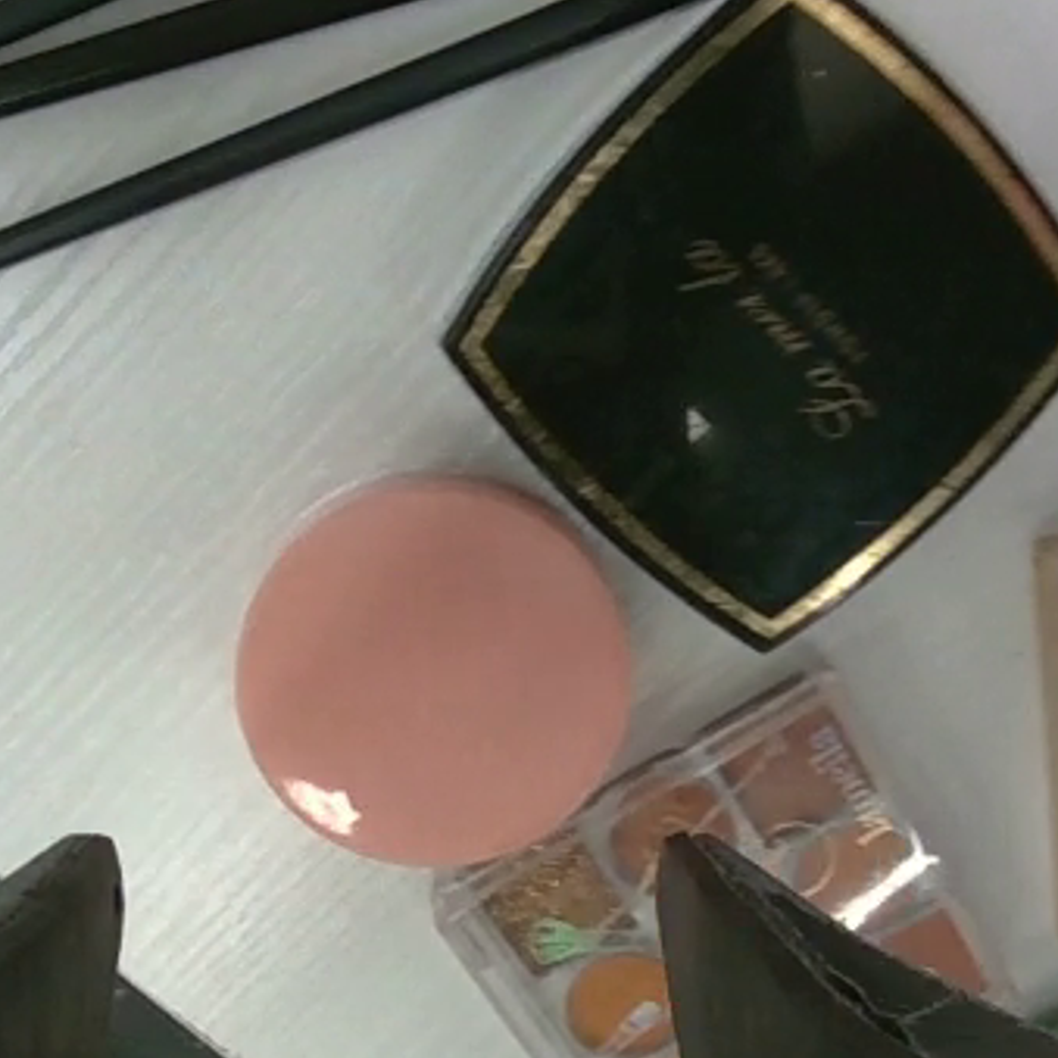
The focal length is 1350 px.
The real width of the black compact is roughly 6.6 cm.
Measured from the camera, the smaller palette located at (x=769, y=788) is 20.2 cm away.
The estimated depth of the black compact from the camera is 16.7 cm.
